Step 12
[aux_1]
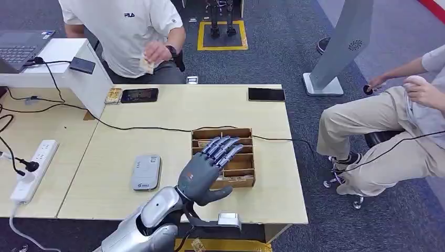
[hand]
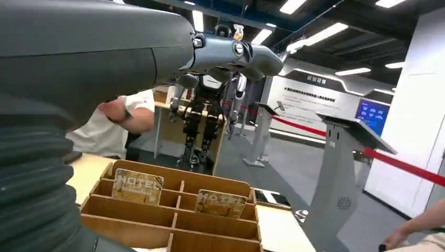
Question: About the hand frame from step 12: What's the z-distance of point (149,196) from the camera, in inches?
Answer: Approx. 10.0 in

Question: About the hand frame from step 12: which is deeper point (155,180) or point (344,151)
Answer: Point (344,151)

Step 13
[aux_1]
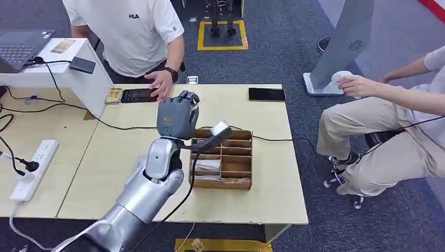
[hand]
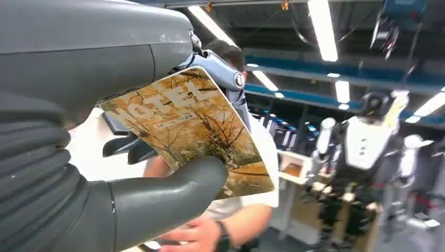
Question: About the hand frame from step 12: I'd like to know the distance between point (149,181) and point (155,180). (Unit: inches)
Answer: Approx. 0.3 in

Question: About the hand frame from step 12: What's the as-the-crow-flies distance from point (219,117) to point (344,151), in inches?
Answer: Approx. 48.8 in

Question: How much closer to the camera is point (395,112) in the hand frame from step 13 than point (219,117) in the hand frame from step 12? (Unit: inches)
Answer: 25.6 in

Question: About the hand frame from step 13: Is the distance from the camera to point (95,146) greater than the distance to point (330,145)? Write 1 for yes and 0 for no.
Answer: 0

